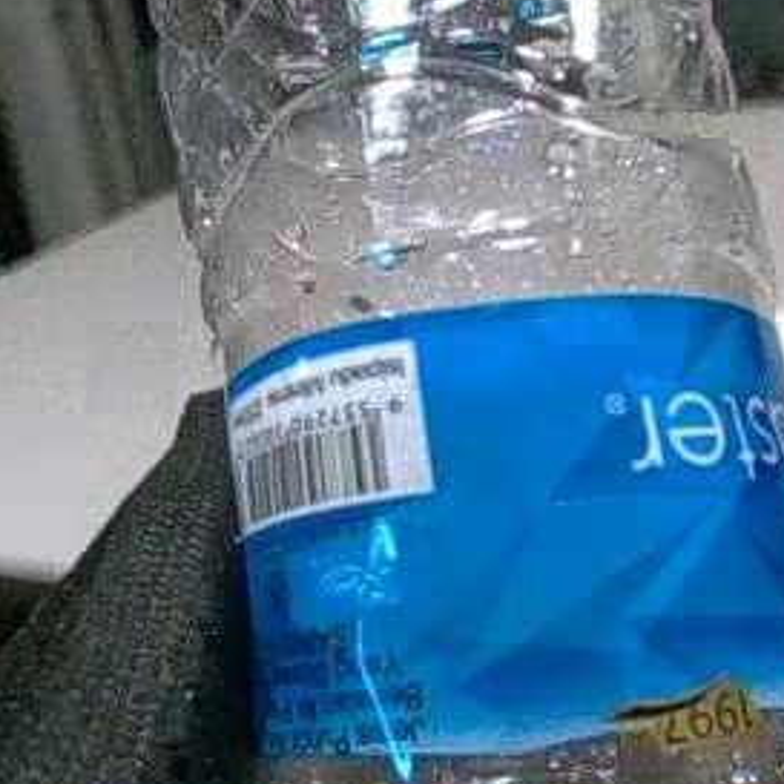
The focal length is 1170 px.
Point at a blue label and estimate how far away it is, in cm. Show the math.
Position in the image: (532, 518)
Opposite edges: (500, 304), (569, 738)
Span in the image = sqrt((569 - 500)^2 + (738 - 304)^2) = 439 px
Real span: about 2.6 cm
Distance from the camera = focal length * real span / span in the image = 1170 * 2.6 / 439 = 6.9 cm
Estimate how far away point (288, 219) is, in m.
0.078
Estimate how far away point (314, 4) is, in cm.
8.2
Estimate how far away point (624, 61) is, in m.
0.083
